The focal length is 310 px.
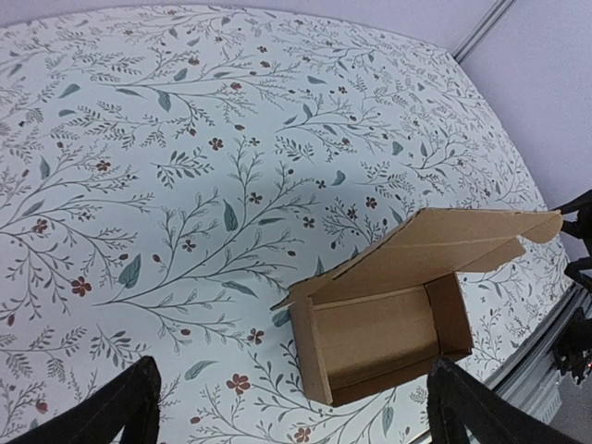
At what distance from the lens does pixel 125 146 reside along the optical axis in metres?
0.303

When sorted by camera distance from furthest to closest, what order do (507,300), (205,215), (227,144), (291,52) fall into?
(291,52)
(507,300)
(227,144)
(205,215)

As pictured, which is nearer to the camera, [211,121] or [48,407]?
[48,407]

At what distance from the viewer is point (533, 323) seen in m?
0.405

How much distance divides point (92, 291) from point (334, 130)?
0.348 m

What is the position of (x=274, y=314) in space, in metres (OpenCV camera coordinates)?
(-0.017, 0.090, 0.284)

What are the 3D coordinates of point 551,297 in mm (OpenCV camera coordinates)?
(500, 155, 455)

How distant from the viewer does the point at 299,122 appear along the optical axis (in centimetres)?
40.0

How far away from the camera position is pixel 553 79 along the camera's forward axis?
54.4 centimetres

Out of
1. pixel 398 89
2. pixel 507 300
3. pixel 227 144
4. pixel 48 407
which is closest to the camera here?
pixel 48 407

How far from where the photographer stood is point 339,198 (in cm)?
36.9

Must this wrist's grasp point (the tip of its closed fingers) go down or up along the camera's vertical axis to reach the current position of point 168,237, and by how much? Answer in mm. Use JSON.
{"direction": "up", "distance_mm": 34}

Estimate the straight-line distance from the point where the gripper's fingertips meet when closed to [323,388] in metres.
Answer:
0.151

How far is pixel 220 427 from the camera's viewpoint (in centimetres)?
22.3

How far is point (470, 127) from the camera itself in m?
0.577

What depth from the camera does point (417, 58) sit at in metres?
0.633

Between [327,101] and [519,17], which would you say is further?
[519,17]

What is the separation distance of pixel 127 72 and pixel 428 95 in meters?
0.541

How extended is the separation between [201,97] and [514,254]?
39.9 cm

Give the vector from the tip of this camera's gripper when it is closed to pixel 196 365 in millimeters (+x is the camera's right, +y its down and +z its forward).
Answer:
(-83, 74, 148)

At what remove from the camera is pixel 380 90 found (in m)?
0.504

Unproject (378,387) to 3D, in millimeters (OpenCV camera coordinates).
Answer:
(79, 157, 256)

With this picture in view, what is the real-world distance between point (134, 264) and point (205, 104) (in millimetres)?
211

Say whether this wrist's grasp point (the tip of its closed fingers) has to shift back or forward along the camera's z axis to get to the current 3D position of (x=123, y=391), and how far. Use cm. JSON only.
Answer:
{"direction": "back", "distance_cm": 2.4}

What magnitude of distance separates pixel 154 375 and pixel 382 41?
725mm

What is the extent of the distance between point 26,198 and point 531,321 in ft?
2.345
